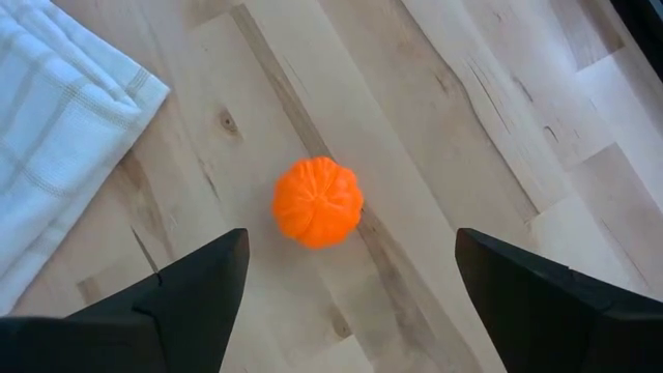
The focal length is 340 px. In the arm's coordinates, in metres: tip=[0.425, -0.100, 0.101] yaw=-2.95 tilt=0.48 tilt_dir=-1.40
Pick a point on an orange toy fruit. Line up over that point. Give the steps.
Orange toy fruit: pixel (318, 200)
Spot straight below the gripper: (348, 235)
Offset right in the image ~ -0.017 m
Offset up in the image ~ 0.019 m
Image right, in the arm's axes = (cos(yaw), sin(yaw)) = (cos(-2.95), sin(-2.95)) = (-0.982, -0.190)
Image up, in the arm's axes = (-sin(yaw), cos(yaw)) = (0.190, -0.982)
Move = offset right * image right + offset up * image up = -0.017 * (-0.982, -0.190) + 0.019 * (0.190, -0.982) = (0.020, -0.015) m
New position = tip + move = (0.425, -0.100) + (0.020, -0.015) = (0.445, -0.115) m
Distance to move = sqrt(0.020**2 + (-0.015)**2) = 0.025 m
Lined up before moving (within 0.02 m)? 0.025 >= 0.02, so no
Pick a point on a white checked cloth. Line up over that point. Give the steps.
White checked cloth: pixel (81, 98)
Spot straight below the gripper: (348, 235)
Offset right in the image ~ -0.138 m
Offset up in the image ~ 0.070 m
Image right, in the arm's axes = (cos(yaw), sin(yaw)) = (cos(-2.95), sin(-2.95)) = (-0.982, -0.190)
Image up, in the arm's axes = (-sin(yaw), cos(yaw)) = (0.190, -0.982)
Move = offset right * image right + offset up * image up = -0.138 * (-0.982, -0.190) + 0.070 * (0.190, -0.982) = (0.149, -0.043) m
New position = tip + move = (0.425, -0.100) + (0.149, -0.043) = (0.574, -0.143) m
Distance to move = sqrt(0.149**2 + (-0.043)**2) = 0.155 m
Lined up before moving (within 0.02 m)? 0.155 >= 0.02, so no
